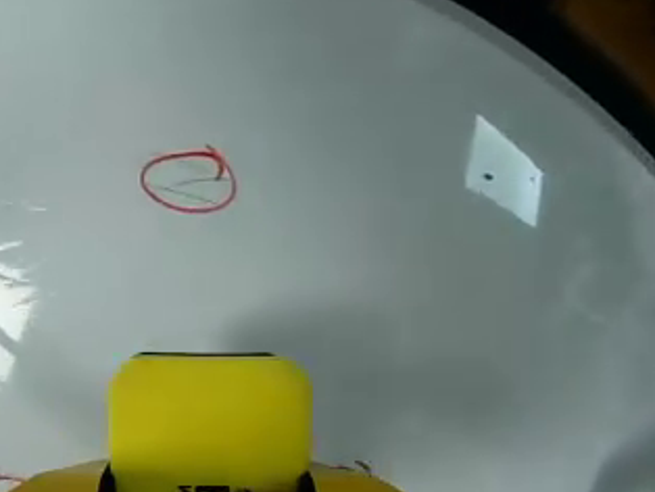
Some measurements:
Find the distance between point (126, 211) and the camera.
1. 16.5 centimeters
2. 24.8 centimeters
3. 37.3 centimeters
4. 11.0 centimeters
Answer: 1
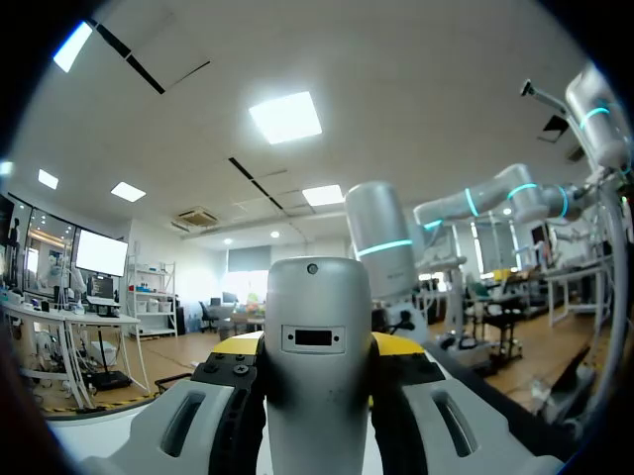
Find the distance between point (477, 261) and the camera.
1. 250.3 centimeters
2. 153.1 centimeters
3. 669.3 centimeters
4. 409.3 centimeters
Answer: 4
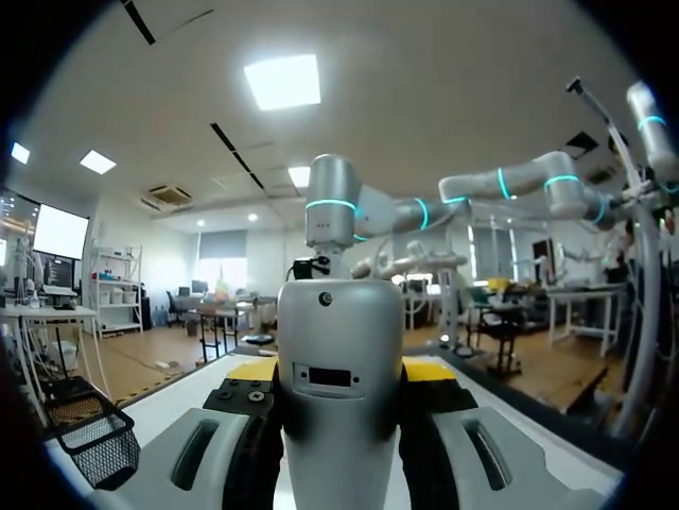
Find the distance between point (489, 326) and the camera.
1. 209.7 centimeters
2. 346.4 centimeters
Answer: 1
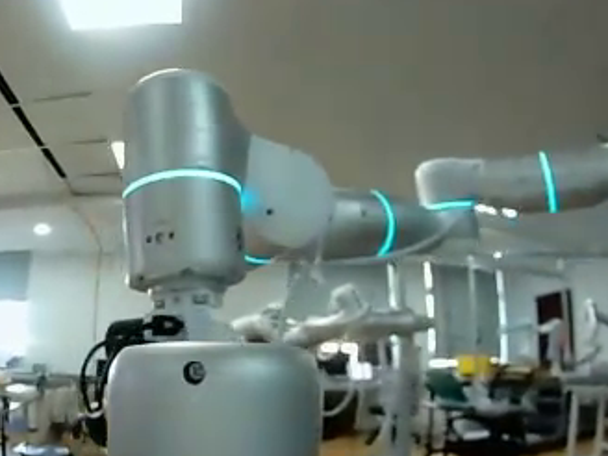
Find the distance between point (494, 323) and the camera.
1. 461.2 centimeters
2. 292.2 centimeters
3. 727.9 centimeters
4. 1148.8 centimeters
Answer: 1
